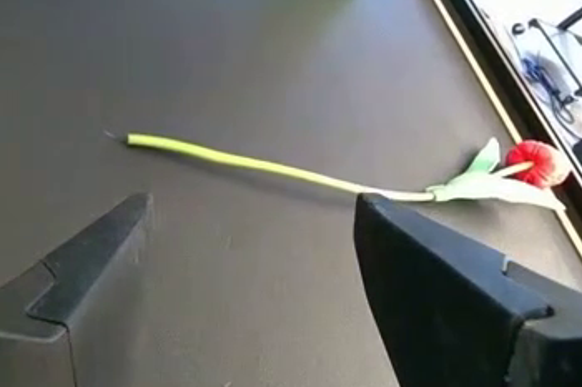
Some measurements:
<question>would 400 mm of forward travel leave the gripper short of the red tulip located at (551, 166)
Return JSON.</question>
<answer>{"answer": false}</answer>
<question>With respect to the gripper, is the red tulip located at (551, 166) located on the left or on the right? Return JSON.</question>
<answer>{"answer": "right"}</answer>
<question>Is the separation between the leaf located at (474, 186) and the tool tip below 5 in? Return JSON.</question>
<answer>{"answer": false}</answer>
